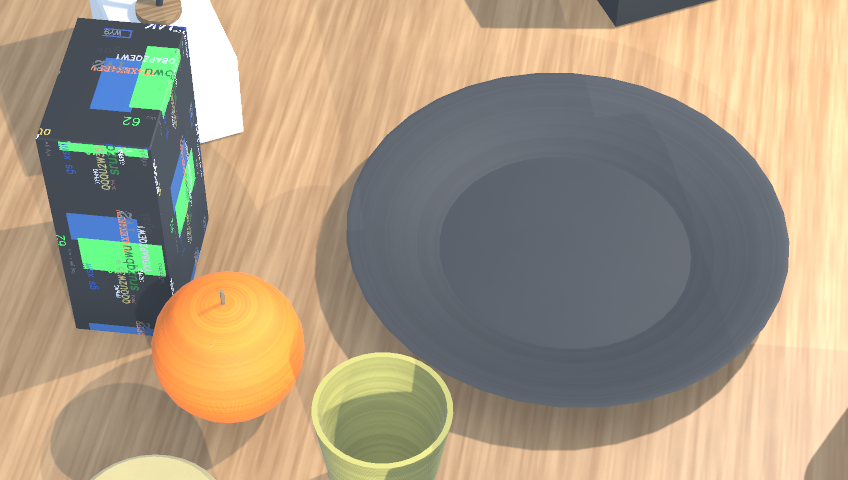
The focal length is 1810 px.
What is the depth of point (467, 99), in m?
1.151
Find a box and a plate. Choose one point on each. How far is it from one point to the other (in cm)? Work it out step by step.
Box: at (124, 172), depth ≈ 94.5 cm
Plate: at (567, 240), depth ≈ 109.8 cm
Offset across the image ≈ 24.6 cm
Depth offset = 109.8 - 94.5 = 15.3 cm
Total distance = √(offset across the image² + depth offset²) = √(24.6² + 15.3²) = 29.0 cm
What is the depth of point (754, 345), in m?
1.053
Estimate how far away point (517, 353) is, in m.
1.037
